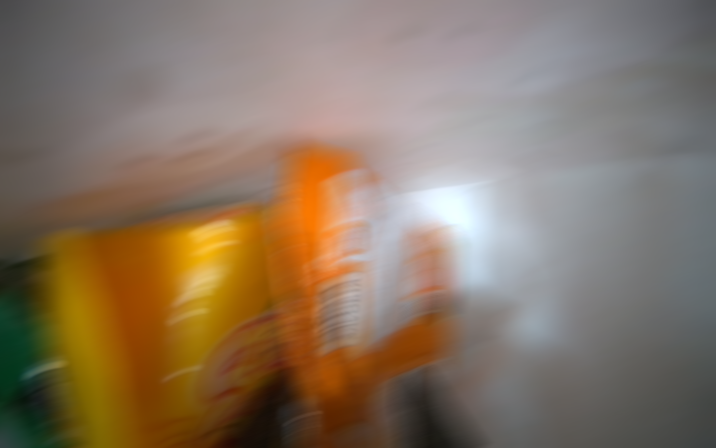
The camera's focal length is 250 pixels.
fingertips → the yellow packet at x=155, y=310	6.6 cm.
